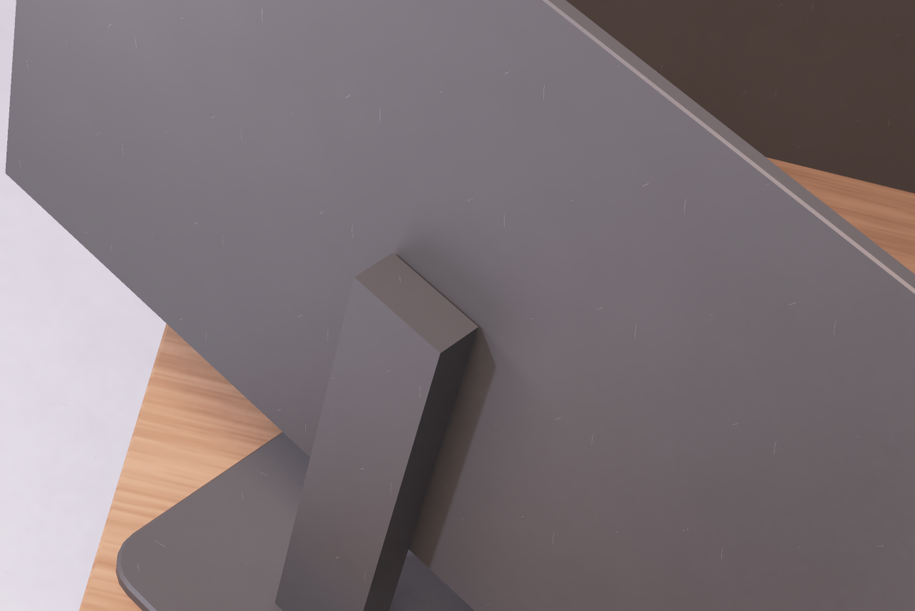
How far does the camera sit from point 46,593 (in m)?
2.197

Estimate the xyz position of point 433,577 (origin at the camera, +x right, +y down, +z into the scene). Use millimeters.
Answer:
(-13, 150, 1247)

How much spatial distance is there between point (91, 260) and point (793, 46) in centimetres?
120.0

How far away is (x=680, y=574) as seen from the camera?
0.995 metres

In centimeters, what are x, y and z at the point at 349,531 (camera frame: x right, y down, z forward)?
(-5.4, 11.3, 112.5)

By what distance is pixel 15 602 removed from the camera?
2.183 m

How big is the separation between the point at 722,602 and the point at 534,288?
0.160m

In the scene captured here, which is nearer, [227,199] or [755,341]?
[755,341]

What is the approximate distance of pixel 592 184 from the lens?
2.993 feet

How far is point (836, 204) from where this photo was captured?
1518 millimetres

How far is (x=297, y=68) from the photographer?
1017mm

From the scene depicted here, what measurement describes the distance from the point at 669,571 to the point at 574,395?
90mm

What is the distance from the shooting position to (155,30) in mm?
1083

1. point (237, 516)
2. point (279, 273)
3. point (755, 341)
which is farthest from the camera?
point (237, 516)

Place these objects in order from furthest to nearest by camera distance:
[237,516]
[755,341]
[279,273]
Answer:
[237,516] → [279,273] → [755,341]

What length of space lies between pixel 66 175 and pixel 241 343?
14.0cm

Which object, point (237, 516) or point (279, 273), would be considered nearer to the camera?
point (279, 273)

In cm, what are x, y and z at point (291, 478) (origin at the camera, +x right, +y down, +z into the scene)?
(-9.4, 9.8, 127.1)

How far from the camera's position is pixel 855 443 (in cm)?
87.6

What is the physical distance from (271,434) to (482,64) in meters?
0.431

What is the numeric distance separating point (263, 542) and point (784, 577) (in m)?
0.383

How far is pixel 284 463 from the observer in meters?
1.277
